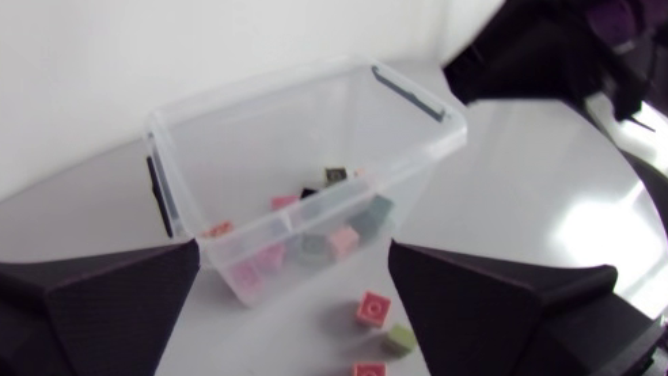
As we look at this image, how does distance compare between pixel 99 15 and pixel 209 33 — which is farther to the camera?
pixel 209 33

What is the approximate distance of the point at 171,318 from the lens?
8.4 cm

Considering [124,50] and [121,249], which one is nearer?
[121,249]

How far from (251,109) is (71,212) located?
0.362m

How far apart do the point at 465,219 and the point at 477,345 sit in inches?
15.86

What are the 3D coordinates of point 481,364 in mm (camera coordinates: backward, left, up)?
(-62, -38, -44)

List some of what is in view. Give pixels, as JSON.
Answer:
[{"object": "clear container", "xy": [265, 103]}]

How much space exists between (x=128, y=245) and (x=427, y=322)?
0.406 metres

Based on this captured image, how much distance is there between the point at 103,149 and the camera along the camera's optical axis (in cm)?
47.1

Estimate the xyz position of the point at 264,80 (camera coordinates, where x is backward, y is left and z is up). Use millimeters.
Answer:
(-317, 75, 118)

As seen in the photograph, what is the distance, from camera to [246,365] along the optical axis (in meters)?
0.274

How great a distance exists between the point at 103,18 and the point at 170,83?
0.599ft

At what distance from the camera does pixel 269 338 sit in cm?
29.9

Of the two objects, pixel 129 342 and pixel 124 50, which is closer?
pixel 129 342

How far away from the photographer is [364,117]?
409mm

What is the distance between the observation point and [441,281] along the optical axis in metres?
0.083

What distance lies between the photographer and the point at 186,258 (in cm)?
9.8

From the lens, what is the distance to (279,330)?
0.307 metres
